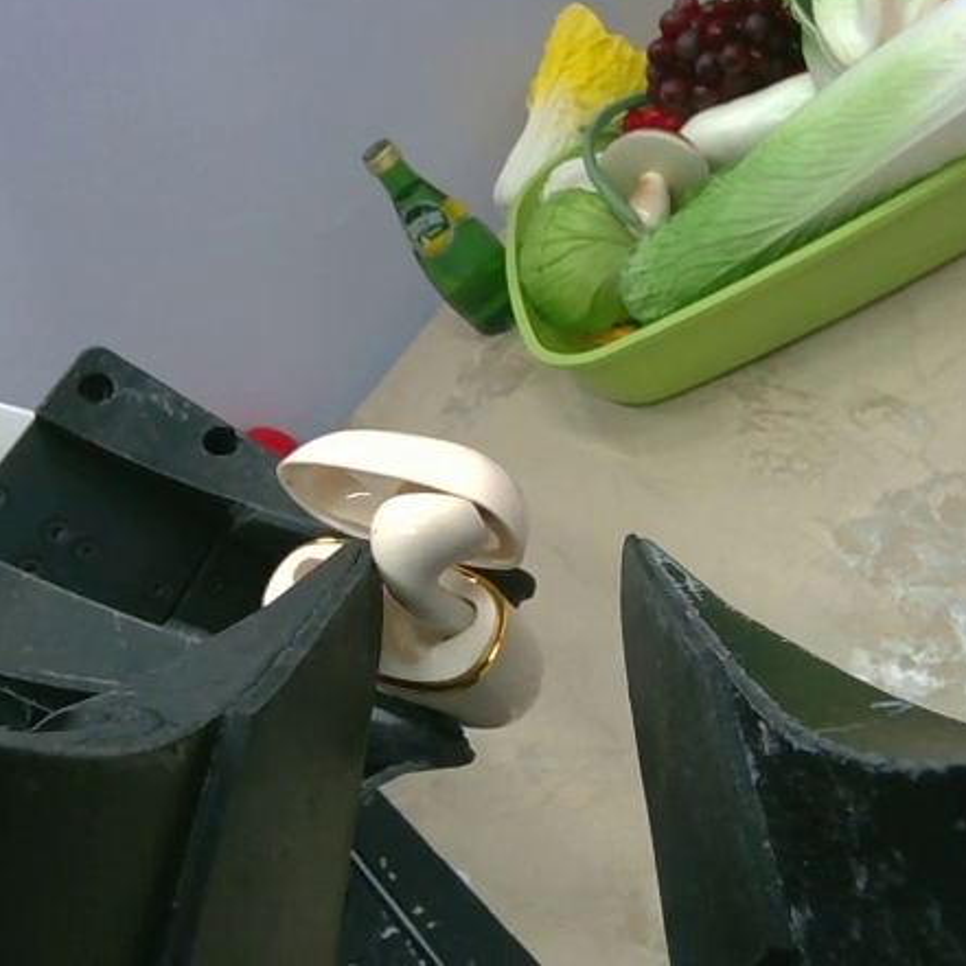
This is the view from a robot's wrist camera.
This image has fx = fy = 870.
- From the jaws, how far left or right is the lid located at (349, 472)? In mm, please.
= left 26
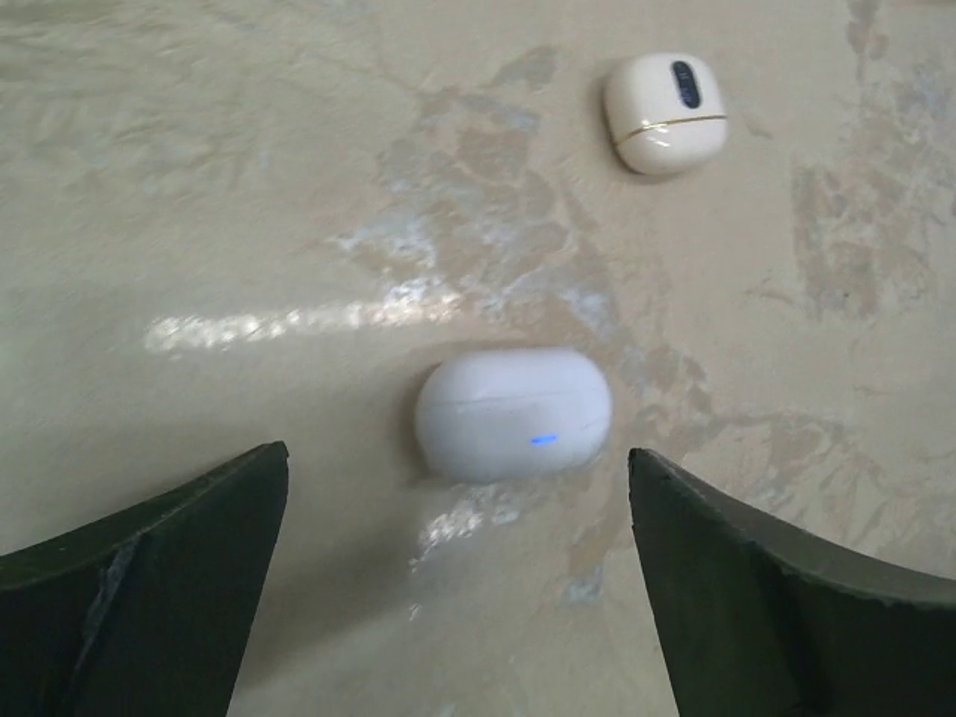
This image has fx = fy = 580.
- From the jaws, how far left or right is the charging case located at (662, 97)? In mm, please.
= right 73
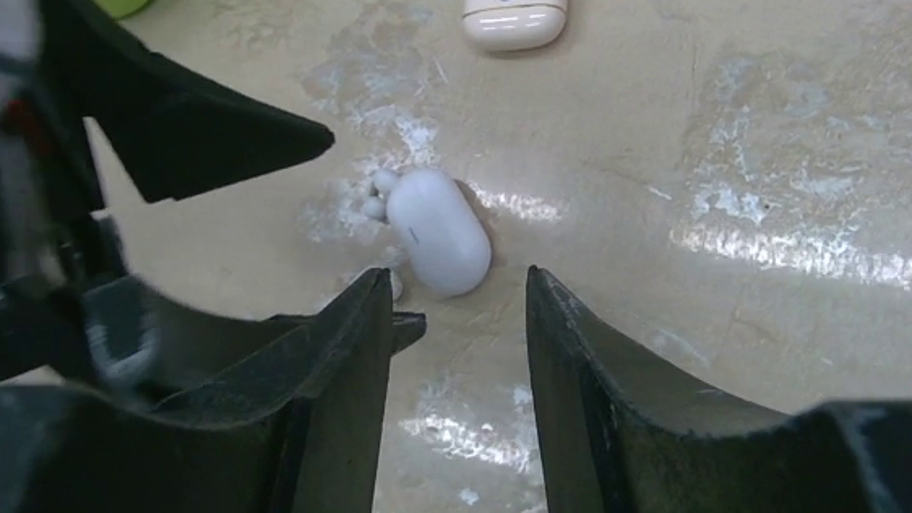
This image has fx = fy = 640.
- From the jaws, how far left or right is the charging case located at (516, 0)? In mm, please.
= right 27
